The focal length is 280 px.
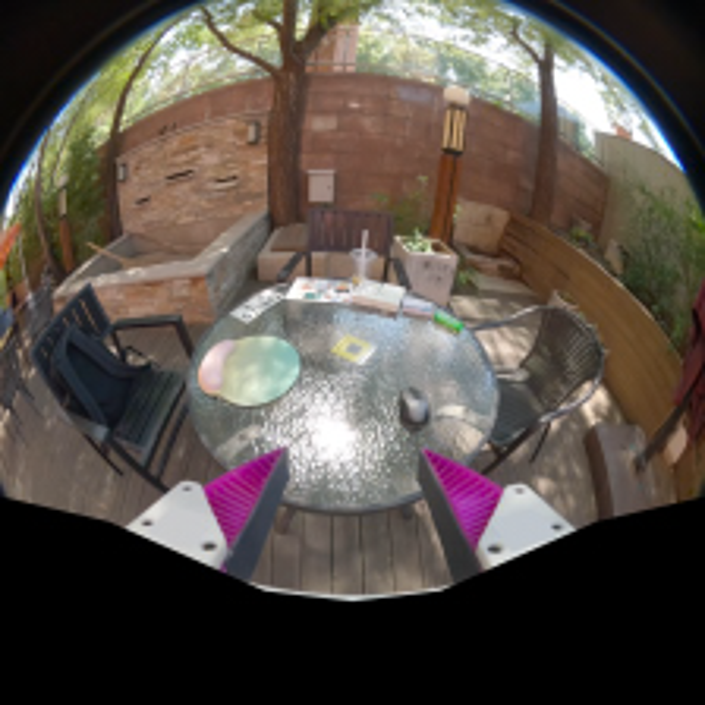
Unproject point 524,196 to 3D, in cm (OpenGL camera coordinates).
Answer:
(259.6, 234.9, -305.1)

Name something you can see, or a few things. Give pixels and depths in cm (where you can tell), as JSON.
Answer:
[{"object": "round greenish mat", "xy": [247, 369], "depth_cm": 60.7}, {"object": "round glass table", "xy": [332, 442]}, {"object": "brick wall", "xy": [190, 174], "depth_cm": 255.1}, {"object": "mouse", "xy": [413, 401], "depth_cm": 53.3}, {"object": "black metal chair", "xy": [111, 379]}, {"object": "planter", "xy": [426, 269], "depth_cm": 198.7}]

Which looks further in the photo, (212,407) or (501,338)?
(501,338)

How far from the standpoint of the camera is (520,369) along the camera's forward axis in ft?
3.878

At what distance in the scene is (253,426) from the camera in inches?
19.65

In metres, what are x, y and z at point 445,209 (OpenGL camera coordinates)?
(0.852, 1.312, -2.198)

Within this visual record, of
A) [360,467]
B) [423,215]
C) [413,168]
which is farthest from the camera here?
[423,215]

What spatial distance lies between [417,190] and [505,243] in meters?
1.485

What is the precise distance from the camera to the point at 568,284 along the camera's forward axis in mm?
2200

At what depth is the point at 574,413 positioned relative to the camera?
1.434 meters

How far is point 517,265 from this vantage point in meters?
3.058

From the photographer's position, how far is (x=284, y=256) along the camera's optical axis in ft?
7.837

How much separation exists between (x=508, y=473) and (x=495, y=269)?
2.718m

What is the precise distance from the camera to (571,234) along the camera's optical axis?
2.706 m

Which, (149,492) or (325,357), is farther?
(149,492)

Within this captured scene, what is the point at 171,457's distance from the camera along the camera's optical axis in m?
1.086

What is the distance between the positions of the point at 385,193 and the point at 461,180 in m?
1.088

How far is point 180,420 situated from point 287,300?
643mm
